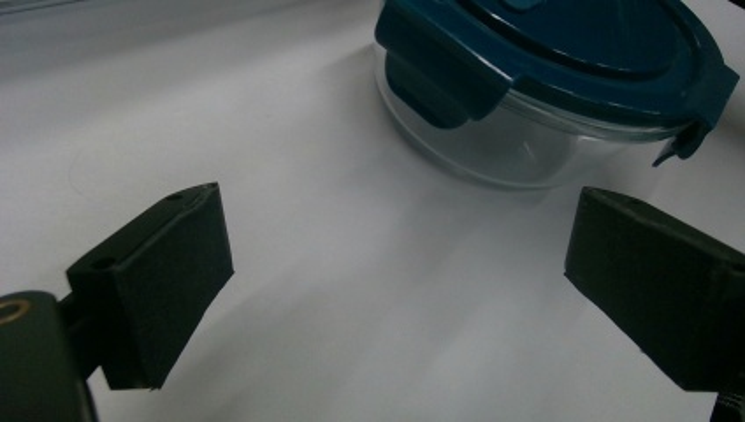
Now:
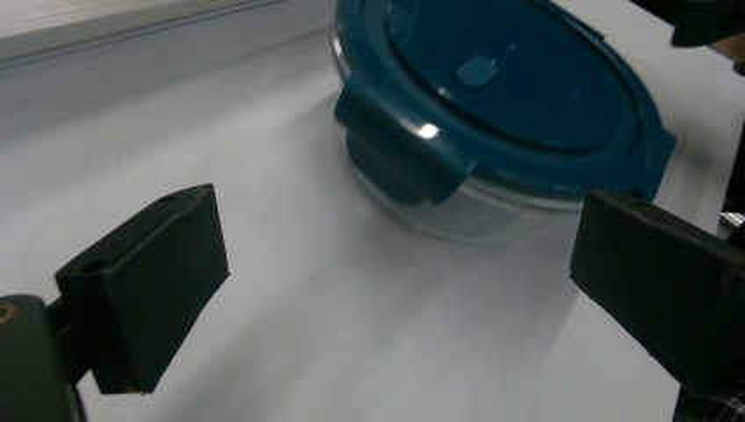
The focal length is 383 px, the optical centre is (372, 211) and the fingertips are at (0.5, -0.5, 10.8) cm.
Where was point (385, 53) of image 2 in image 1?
out of view
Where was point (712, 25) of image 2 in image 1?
out of view
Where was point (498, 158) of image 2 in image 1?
[547, 73]
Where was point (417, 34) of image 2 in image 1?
out of view
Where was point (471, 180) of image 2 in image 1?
[517, 94]
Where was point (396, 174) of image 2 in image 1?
[434, 89]
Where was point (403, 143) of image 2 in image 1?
[448, 52]
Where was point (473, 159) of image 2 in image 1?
[521, 70]
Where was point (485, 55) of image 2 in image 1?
out of view
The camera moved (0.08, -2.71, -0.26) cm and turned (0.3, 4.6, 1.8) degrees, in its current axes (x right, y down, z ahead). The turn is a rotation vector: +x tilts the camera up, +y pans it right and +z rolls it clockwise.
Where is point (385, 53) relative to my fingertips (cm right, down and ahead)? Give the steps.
Same point in image 1: out of view, so can't triangulate
Depth: about 13.6 cm
Right of the camera = (x - centre x) * depth / focal length = (385 - 372) * 13.6 / 383 = 0.5 cm
Down from the camera = (y - centre y) * depth / focal length = (53 - 211) * 13.6 / 383 = -5.6 cm
From the fingertips = (right, down, depth) - fingertips = (0.5, -5.6, 13.6) - (0.5, -0.5, 10.8) = (0.0, -5.1, 2.8) cm
Is that point where the fingertips would close? no
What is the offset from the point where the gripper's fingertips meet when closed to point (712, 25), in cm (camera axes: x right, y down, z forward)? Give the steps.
Same point in image 1: out of view, so can't triangulate
Depth: about 17.6 cm
Right of the camera = (x - centre x) * depth / focal length = (712 - 372) * 17.6 / 383 = 15.6 cm
Down from the camera = (y - centre y) * depth / focal length = (25 - 211) * 17.6 / 383 = -8.5 cm
From the fingertips = (right, down, depth) - fingertips = (15.6, -8.5, 17.6) - (0.5, -0.5, 10.8) = (15.1, -8.0, 6.8) cm
Is that point where the fingertips would close? no
